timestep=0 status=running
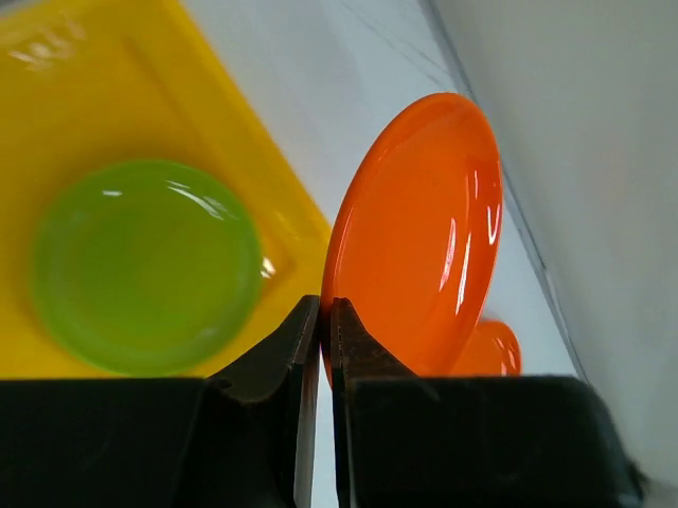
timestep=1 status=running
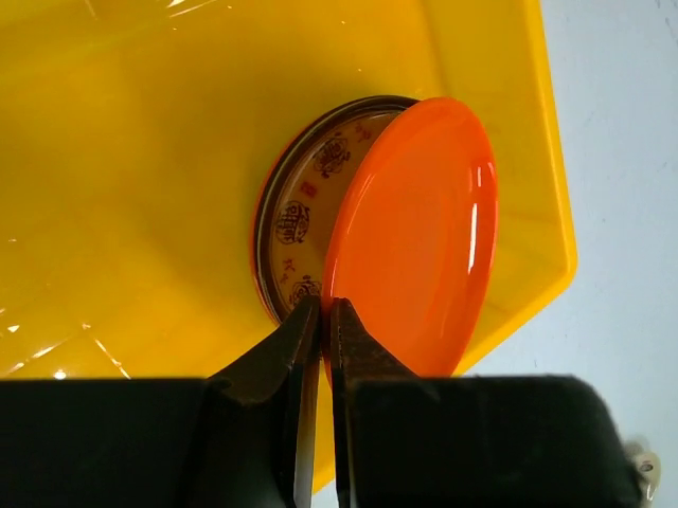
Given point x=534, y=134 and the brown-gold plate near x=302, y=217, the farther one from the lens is point x=534, y=134.
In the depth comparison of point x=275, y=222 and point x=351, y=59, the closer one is point x=275, y=222.
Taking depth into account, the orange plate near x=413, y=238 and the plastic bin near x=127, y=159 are 13.8 centimeters apart.
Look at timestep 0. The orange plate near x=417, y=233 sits 17.0 centimeters from the camera.
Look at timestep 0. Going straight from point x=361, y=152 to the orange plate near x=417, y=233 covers 25.8 centimeters.
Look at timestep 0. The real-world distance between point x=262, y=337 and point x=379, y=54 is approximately 30.3 centimeters.
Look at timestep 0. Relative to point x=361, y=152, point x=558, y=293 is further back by 22.3 centimeters.
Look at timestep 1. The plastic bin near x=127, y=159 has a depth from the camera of 19.2 centimeters.
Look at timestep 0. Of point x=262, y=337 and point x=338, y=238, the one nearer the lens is point x=338, y=238.
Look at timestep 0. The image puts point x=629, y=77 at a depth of 38.9 centimeters.
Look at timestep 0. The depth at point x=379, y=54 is 42.0 centimeters.
